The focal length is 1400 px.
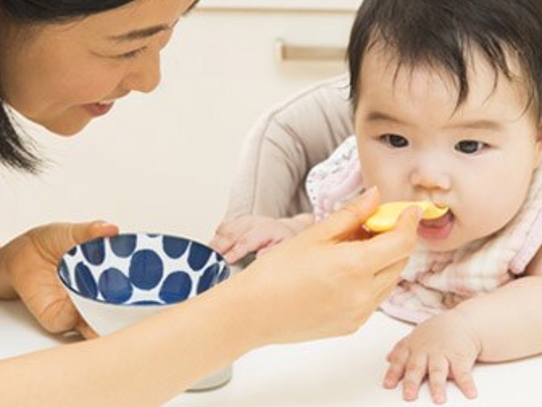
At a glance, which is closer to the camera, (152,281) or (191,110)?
(152,281)

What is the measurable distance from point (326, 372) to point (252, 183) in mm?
431

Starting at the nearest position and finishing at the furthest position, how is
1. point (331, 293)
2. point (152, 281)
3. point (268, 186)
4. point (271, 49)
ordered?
point (331, 293), point (152, 281), point (268, 186), point (271, 49)

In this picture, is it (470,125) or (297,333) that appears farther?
(470,125)

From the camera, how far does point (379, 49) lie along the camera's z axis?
4.04 feet

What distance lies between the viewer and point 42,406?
0.94 meters

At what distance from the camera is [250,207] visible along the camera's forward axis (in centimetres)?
149

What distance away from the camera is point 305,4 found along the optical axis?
6.28 feet

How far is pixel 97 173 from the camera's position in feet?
6.87

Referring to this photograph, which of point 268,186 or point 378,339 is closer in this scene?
point 378,339

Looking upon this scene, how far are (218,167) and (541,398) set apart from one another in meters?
1.07

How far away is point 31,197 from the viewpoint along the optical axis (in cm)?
212

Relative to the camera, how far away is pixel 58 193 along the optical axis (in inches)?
83.3

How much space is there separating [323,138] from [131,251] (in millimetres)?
425

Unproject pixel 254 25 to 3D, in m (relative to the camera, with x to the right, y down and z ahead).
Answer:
(-0.02, -0.25, 1.95)

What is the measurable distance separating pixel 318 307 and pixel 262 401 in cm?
10

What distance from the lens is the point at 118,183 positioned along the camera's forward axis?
2.10m

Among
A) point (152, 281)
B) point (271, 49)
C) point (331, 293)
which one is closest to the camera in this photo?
point (331, 293)

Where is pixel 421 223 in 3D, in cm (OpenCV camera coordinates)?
(13, 2, 124)

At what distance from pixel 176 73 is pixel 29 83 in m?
0.88

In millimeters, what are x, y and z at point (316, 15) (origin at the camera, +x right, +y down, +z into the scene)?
(63, -258, 1927)

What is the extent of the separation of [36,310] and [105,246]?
0.26 ft

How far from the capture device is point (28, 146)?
1294 millimetres
